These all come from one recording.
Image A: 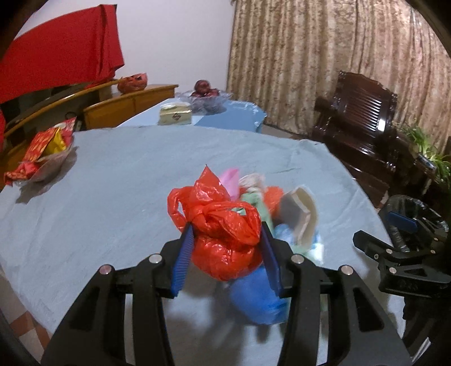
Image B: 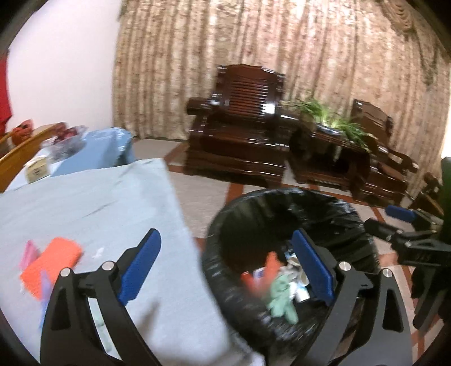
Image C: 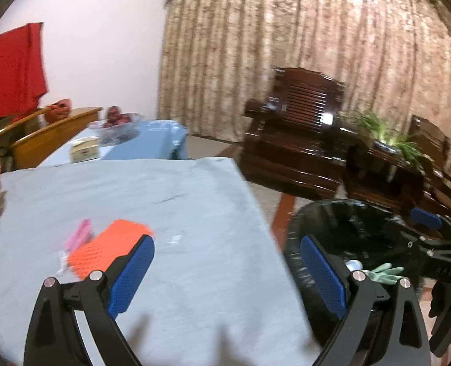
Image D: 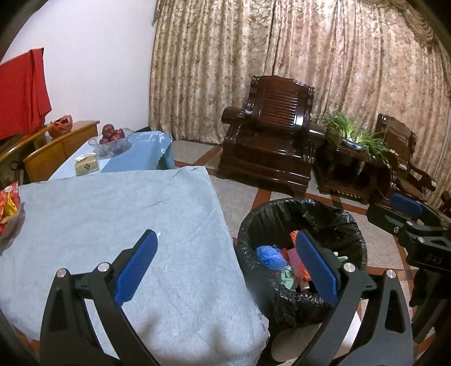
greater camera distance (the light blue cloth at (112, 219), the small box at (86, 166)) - The small box
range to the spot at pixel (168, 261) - 32.5 centimeters
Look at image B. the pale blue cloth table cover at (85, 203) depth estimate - 31.0 centimeters
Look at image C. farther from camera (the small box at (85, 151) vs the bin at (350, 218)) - The small box
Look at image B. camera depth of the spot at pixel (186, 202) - 113.4 centimeters
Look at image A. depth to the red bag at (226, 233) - 10.7 centimeters
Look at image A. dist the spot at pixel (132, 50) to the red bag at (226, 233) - 182.0 centimeters
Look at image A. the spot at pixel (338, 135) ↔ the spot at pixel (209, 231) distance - 146.8 centimeters
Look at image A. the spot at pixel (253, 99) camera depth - 218.9 centimeters
